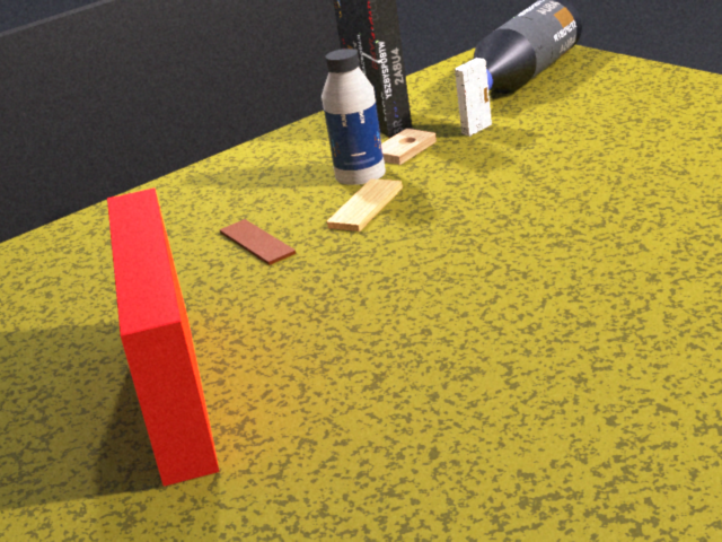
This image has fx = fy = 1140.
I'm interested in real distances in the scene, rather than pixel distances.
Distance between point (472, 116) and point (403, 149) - 8 cm
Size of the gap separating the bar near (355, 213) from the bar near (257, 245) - 5 cm
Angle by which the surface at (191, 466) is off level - 90°
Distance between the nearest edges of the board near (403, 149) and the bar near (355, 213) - 5 cm
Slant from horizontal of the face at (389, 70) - 90°
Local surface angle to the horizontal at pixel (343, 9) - 90°
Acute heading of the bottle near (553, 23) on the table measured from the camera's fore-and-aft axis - 39°
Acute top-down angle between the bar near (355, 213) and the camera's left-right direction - 63°
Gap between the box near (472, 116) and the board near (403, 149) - 3 cm
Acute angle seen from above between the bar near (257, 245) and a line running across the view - 56°
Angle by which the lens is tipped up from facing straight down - 62°
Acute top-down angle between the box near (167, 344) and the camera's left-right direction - 77°
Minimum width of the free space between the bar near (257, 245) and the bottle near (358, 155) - 11 cm
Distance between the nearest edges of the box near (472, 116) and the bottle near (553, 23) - 2 cm
